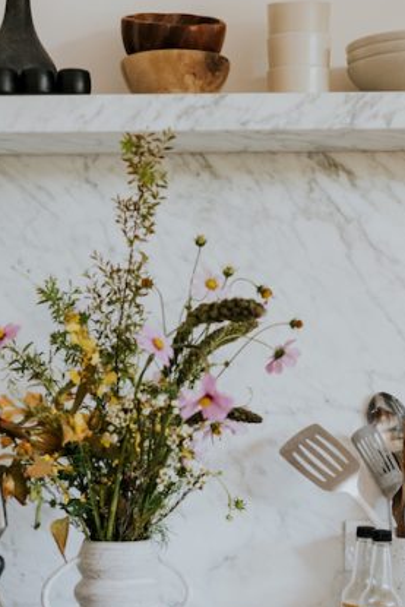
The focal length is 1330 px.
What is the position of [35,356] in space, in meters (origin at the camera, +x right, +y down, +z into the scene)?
(-0.24, 0.08, 1.94)

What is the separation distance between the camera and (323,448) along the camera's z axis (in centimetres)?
191

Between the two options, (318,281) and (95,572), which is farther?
(318,281)

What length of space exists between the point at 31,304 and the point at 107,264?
5.1 inches

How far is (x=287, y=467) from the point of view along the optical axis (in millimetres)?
1998

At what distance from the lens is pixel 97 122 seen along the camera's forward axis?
1808mm

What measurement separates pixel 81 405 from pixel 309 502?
0.45 metres

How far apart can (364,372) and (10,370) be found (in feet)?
1.74

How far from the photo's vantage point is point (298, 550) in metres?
1.99

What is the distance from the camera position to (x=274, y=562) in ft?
6.53

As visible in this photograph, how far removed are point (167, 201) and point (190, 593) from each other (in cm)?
59

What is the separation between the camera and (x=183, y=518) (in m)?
1.99

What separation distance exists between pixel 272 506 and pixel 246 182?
0.49 metres

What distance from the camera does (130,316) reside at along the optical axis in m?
1.75

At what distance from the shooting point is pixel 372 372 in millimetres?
2011

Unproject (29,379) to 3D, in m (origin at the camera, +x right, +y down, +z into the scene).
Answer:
(-0.25, 0.11, 1.94)

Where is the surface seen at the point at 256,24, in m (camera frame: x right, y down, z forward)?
(0.08, -0.41, 2.02)

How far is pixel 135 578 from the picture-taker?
1.71m

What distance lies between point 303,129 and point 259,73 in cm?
25
